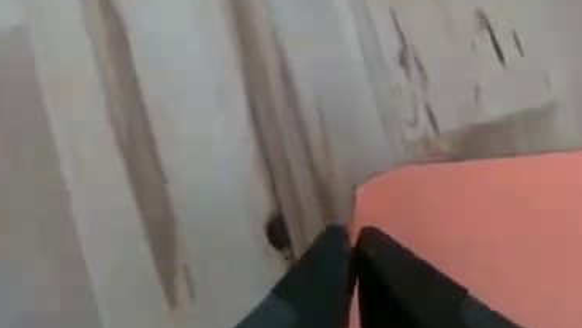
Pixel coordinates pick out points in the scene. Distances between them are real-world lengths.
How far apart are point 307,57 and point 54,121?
2.67 inches

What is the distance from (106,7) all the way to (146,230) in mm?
59

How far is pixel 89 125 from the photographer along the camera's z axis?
5.32 inches

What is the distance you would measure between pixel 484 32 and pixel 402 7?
0.022m

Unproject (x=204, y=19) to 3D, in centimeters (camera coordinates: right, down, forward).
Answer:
(-2.2, -3.7, 13.4)

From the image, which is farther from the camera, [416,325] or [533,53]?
[533,53]

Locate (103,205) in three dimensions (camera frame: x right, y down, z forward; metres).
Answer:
(-0.048, 0.011, 0.134)

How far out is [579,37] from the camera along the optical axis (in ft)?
0.419

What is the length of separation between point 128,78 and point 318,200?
0.058 metres

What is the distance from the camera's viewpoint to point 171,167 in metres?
0.133

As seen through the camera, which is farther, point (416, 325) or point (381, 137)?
point (381, 137)

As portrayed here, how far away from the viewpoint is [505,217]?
12.4cm

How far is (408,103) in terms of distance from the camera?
0.130m

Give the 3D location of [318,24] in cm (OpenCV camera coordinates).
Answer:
(0.7, -3.6, 13.2)

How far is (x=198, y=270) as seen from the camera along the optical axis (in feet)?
0.433

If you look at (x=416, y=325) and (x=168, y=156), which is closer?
(x=416, y=325)

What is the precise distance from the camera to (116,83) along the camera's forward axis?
0.135m

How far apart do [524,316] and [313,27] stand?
0.089 meters

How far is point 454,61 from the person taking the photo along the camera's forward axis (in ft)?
0.425

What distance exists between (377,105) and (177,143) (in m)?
0.052

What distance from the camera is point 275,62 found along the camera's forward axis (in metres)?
0.133
